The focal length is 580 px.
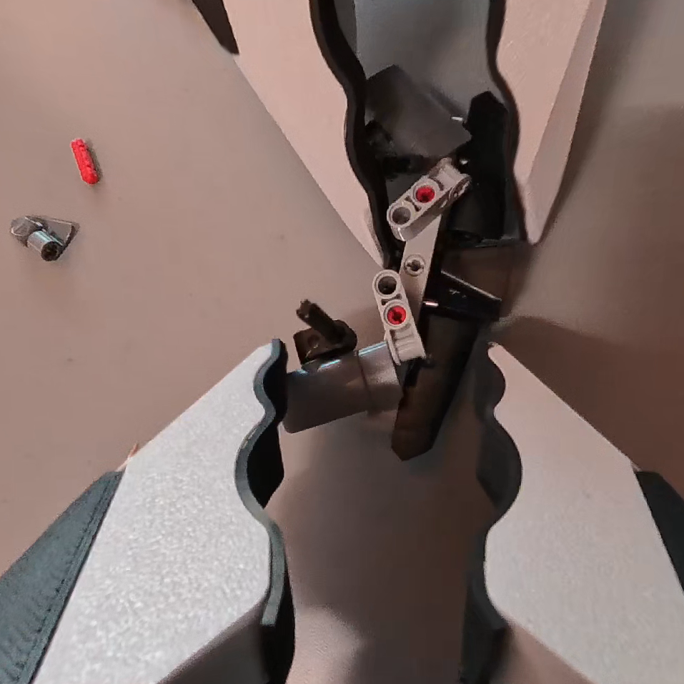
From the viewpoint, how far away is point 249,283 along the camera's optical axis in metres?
0.184

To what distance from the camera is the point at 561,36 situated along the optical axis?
0.121 metres

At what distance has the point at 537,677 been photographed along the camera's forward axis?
0.061m

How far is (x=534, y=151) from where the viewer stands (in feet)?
0.445

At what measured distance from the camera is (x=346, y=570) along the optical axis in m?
0.155

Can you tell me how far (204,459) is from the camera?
95mm

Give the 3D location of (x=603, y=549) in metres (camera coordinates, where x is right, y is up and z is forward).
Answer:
(0.036, -0.028, 0.073)

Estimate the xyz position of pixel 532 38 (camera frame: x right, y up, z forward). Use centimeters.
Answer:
(3.9, 6.1, 12.3)

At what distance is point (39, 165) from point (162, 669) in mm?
197

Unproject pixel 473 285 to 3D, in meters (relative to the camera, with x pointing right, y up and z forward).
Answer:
(0.036, 0.014, 0.154)

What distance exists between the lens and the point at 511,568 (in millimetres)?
71

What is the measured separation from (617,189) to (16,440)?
0.198m

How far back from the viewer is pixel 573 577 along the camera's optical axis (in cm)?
6.9

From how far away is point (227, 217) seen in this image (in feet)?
0.629
